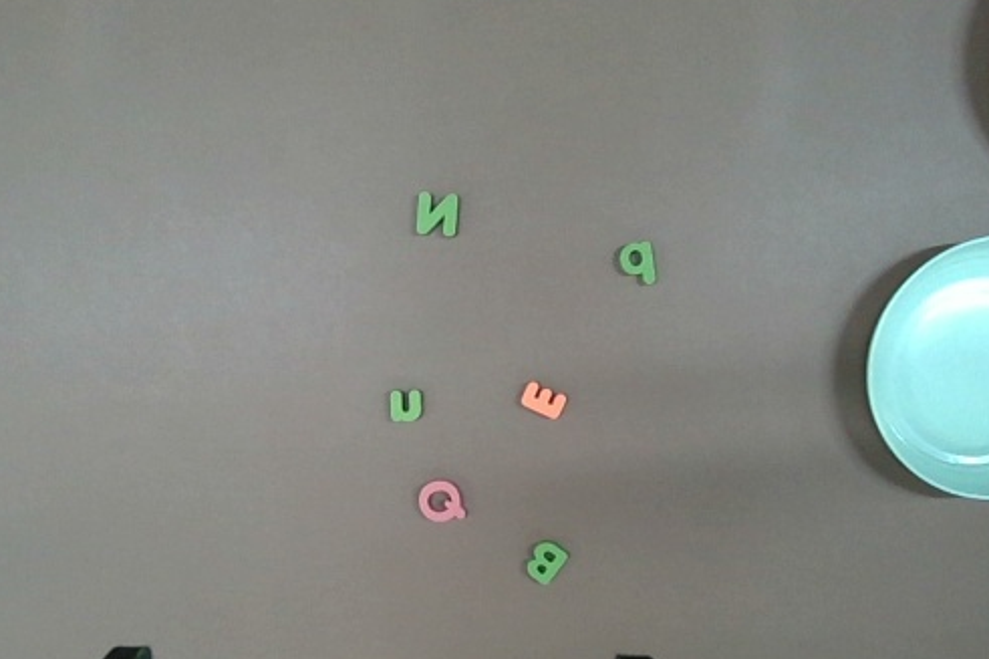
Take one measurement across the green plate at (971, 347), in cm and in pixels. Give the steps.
Physical size ≈ 19.2 cm
Edges: (968, 242), (968, 496)
Apparent size = 496 - 242 = 254 px
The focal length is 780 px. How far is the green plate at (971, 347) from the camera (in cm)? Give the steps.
Distance from the camera = focal length * physical size / apparent size = 780 * 19.2 / 254 = 59.0 cm
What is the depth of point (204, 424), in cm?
61.4
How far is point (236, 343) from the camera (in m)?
0.607
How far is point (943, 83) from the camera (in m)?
0.580
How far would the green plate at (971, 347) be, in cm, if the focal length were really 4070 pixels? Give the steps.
Distance from the camera = focal length * physical size / apparent size = 4070 * 19.2 / 254 = 307.7 cm
